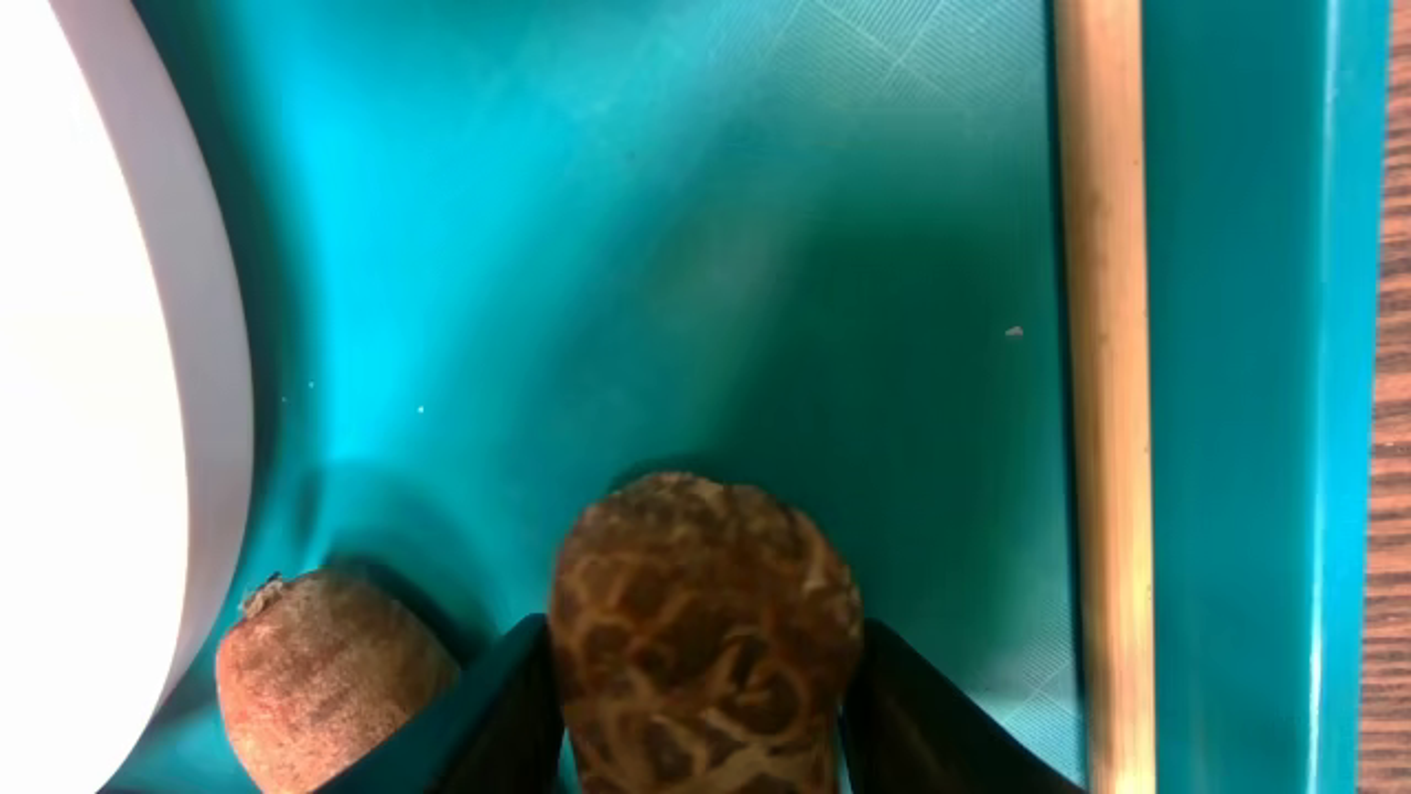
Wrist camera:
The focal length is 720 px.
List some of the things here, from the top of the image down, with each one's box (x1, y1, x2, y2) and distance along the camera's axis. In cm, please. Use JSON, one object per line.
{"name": "wooden stick", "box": [1054, 0, 1155, 794], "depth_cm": 7.1}
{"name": "teal plastic tray", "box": [137, 0, 1387, 792], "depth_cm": 9.3}

